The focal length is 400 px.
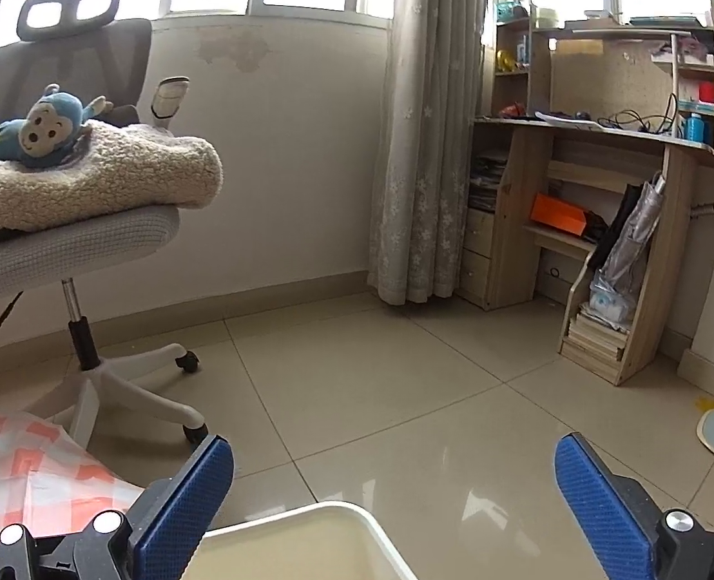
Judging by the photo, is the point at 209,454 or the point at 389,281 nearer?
the point at 209,454

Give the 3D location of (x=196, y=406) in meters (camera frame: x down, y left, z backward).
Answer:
(0.279, 0.403, -0.901)

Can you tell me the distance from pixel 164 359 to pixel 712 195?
5.484ft

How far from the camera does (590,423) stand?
817 millimetres

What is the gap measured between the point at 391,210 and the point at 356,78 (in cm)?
54.8

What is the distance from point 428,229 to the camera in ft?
4.296

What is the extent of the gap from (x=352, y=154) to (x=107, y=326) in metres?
1.074

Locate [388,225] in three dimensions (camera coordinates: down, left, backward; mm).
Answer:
(-214, -103, -1308)

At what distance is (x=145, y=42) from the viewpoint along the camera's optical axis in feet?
2.572

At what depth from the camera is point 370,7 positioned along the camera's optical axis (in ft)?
4.177

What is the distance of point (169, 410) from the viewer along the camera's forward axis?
2.437 feet

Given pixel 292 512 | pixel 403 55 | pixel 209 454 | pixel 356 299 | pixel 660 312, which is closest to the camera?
pixel 209 454

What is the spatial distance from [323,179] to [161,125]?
28.70 inches

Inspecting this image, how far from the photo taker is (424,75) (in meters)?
1.116

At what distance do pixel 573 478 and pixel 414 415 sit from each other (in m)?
0.838

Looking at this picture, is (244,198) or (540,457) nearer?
(540,457)

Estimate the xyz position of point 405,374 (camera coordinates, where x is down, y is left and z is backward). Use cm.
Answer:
(22.7, -12.9, -105.7)

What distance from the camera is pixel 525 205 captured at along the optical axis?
137.4 centimetres

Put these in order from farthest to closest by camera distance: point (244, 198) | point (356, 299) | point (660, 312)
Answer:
point (356, 299), point (244, 198), point (660, 312)

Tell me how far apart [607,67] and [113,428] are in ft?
6.468

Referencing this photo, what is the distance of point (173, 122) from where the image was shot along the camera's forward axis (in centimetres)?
110.9

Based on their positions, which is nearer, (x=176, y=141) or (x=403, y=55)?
(x=176, y=141)

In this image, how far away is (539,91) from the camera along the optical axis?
1.393 m
